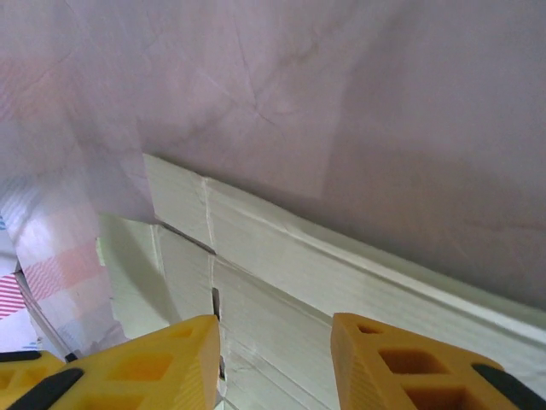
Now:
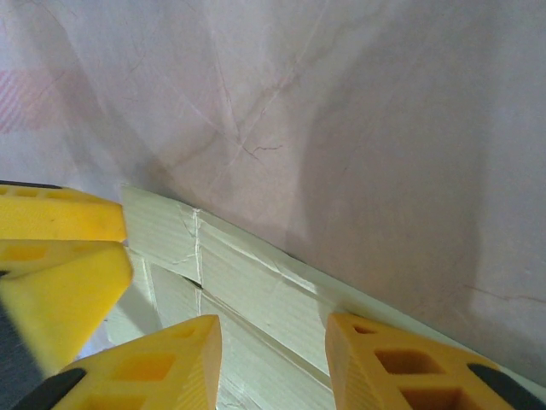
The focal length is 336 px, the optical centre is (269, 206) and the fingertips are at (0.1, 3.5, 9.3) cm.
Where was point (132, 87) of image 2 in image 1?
[146, 63]
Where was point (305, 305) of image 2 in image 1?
[315, 261]
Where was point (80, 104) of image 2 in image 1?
[88, 83]
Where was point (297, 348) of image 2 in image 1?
[310, 300]
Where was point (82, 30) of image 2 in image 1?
[92, 8]
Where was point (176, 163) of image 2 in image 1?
[190, 133]
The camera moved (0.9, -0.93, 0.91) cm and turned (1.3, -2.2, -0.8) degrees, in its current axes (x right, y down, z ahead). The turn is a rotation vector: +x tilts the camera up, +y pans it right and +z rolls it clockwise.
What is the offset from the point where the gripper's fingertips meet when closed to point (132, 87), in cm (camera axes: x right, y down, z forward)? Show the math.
Same point in image 1: (146, 63)
Lens distortion: small
Without the rotation = (146, 63) rotated by (-1.3, 2.2, 0.8) degrees = (163, 72)
Disparity in x = 163 - 132 = 31 px
Pixels from centre = 163 - 269 = -106 px
Depth = (focal length * move right - pixels from centre * move ahead) / disparity = (336 * 0.9 - (-106) * 0.91) / 31 = (302.4 - (-96.46)) / 31 = 398.86 / 31 = 12.9 cm
Right of the camera = (x - centre x) * depth / focal length = (132 - 269) * 12.9 / 336 = -5.3 cm
Down from the camera = (y - centre y) * depth / focal length = (87 - 206) * 12.9 / 336 = -4.6 cm
From the fingertips = (right, down, depth) - fingertips = (-5.3, -4.6, 12.9) - (0.1, 3.5, 9.3) = (-5.4, -8.1, 3.6) cm
Between the fingers? no
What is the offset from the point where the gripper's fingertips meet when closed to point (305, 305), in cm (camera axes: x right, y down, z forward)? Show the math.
Same point in image 1: (315, 261)
Lens distortion: small
Without the rotation = (315, 261) rotated by (-1.3, 2.2, 0.8) degrees = (328, 270)
Disparity in y = 270 - 305 = -35 px
Pixels from centre = 270 - 206 = 64 px
Depth = (focal length * move down - pixels from centre * move ahead) / disparity = (336 * (-0.93) - 64 * 0.91) / (-35) = (-312.48 - 58.24) / (-35) = -370.72 / (-35) = 10.6 cm
Right of the camera = (x - centre x) * depth / focal length = (305 - 269) * 10.6 / 336 = 1.1 cm
Down from the camera = (y - centre y) * depth / focal length = (305 - 206) * 10.6 / 336 = 3.1 cm
From the fingertips = (right, down, depth) - fingertips = (1.1, 3.1, 10.6) - (0.1, 3.5, 9.3) = (1.0, -0.4, 1.3) cm
Between the fingers? maybe
